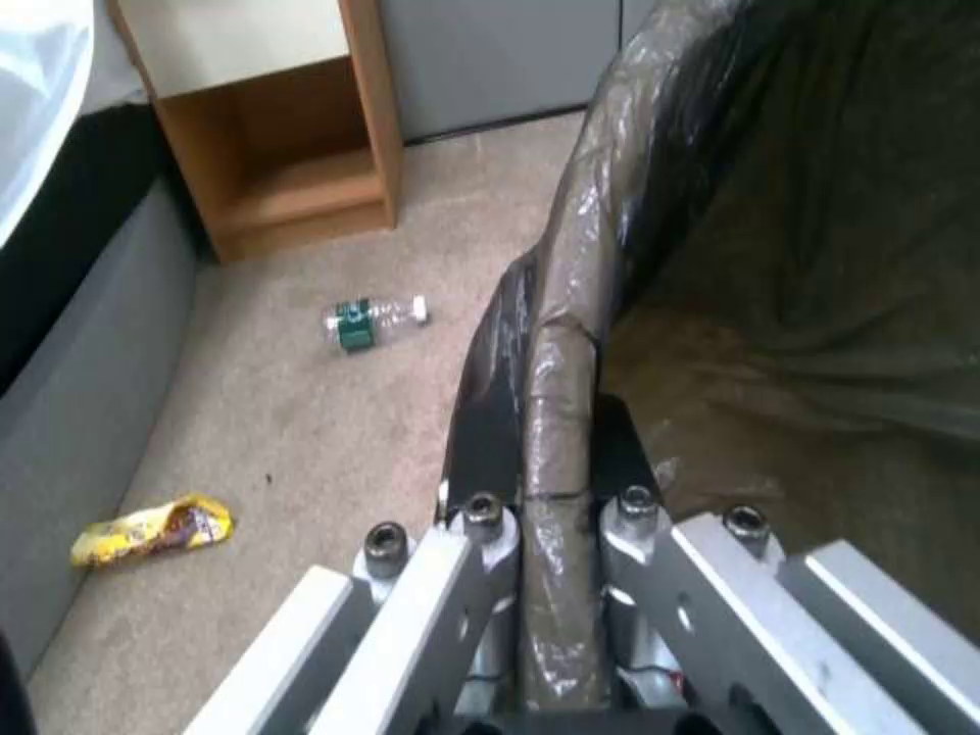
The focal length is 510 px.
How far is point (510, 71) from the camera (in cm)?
123.0
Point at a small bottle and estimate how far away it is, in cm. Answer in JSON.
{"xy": [372, 321], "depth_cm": 83.2}
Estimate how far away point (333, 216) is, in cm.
107.4
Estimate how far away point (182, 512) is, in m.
0.665
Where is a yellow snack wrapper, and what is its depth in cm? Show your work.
Position in the image: (152, 528)
Endpoints: (71, 554), (229, 512)
Size in pixels = √((229 − 71)² + (554 − 512)²) = 163 px
Actual size ≈ 19.9 cm
Depth = focal length × actual size / size in pixels = 510 × 19.9 / 163 = 62.3 cm
